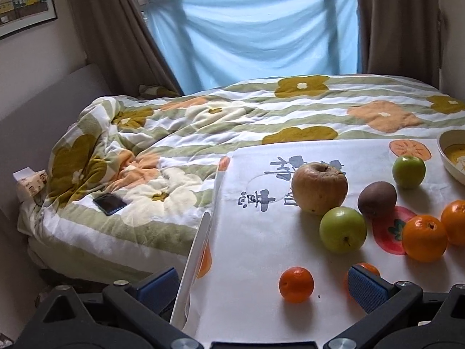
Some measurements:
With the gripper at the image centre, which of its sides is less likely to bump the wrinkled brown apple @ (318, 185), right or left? left
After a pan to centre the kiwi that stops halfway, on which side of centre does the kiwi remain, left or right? right
